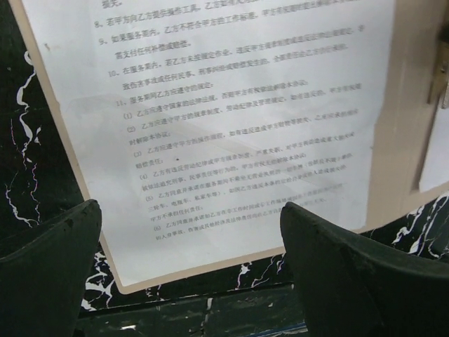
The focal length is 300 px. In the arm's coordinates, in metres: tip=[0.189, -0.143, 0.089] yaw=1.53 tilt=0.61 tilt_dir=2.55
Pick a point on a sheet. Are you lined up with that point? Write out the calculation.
Sheet: at (219, 94)
Where the gripper would land, going straight down: (155, 161)
Error right in the image ≈ 0.045 m
Error up in the image ≈ 0.045 m
Image right, in the arm's axes = (cos(yaw), sin(yaw)) = (cos(1.53), sin(1.53)) = (0.041, 0.999)
Image up, in the arm's axes = (-sin(yaw), cos(yaw)) = (-0.999, 0.041)
Move = error right × image right + error up × image up = 0.045 × (0.041, 0.999) + 0.045 × (-0.999, 0.041) = (-0.043, 0.047) m
Goal = tip + move = (0.189, -0.143) + (-0.043, 0.047) = (0.146, -0.096) m
Length of the move = √((-0.043)² + 0.047²) = 0.064 m
Lined up (within 0.02 m)? 0.064 ≥ 0.02, so no
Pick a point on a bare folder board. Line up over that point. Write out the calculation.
Bare folder board: at (405, 121)
Where the gripper would land, going straight down: (155, 161)
Error right in the image ≈ 0.217 m
Error up in the image ≈ 0.018 m
Image right, in the arm's axes = (cos(yaw), sin(yaw)) = (cos(1.53), sin(1.53)) = (0.041, 0.999)
Image up, in the arm's axes = (-sin(yaw), cos(yaw)) = (-0.999, 0.041)
Move = error right × image right + error up × image up = 0.217 × (0.041, 0.999) + 0.018 × (-0.999, 0.041) = (-0.009, 0.218) m
Goal = tip + move = (0.189, -0.143) + (-0.009, 0.218) = (0.180, 0.075) m
Length of the move = √((-0.009)² + 0.218²) = 0.218 m
Lined up before moving (within 0.02 m)? 0.218 ≥ 0.02, so no
